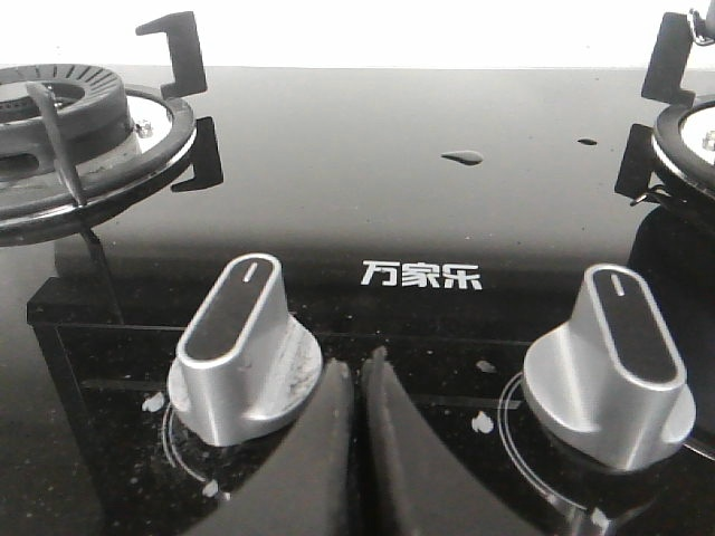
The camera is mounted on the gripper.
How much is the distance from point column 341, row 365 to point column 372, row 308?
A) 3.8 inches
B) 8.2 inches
A)
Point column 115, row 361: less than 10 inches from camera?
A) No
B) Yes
B)
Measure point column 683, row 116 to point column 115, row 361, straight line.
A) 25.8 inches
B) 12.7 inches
B)
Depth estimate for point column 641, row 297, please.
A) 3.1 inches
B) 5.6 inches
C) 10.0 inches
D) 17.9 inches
B)
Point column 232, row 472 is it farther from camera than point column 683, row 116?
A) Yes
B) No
B)
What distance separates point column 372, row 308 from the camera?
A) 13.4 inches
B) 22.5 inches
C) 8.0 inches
C)
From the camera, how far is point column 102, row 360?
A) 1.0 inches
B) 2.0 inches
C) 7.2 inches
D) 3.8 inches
C)
